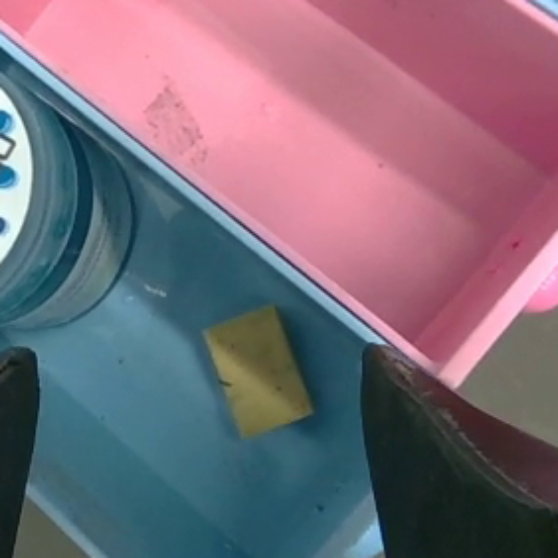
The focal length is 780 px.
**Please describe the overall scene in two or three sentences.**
A blue tray and a pink tray lie side by side, viewed from above at an angle. The blue tray holds a flat yellowish rectangular piece and a round, clear container with a white and blue top, while the visible part of the pink tray is empty apart from some marks. Dark gripper fingers appear at the left and right edges of the photo.

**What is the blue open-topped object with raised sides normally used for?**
Holding or organising items

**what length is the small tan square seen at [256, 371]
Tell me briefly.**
around 3.2 centimeters

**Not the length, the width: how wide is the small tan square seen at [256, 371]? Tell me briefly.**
2.1 centimeters, roughly.

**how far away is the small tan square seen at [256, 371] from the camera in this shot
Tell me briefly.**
21.4 centimeters from the camera.

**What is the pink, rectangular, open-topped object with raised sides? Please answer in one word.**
Tray

